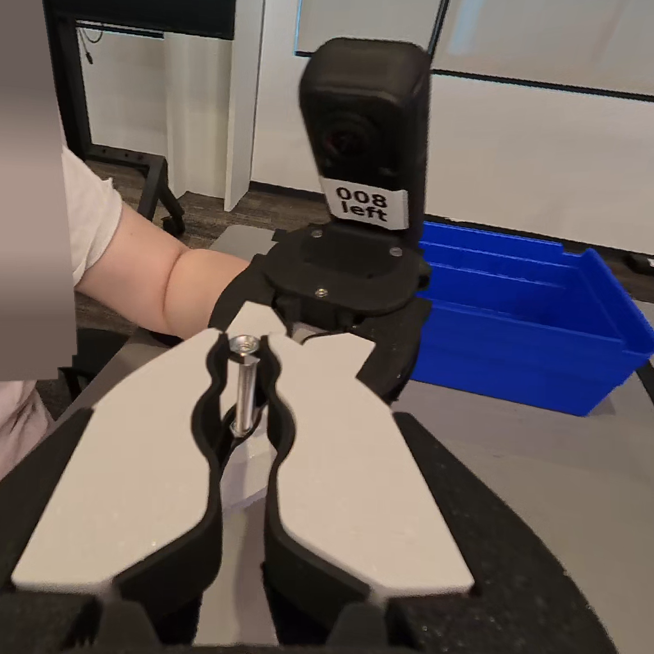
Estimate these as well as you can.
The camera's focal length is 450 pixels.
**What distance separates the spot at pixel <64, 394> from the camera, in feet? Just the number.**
4.3

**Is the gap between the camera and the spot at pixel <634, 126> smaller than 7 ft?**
no

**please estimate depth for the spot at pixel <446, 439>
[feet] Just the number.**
1.5

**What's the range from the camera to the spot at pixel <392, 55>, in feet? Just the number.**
0.5

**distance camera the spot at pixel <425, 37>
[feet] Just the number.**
8.4

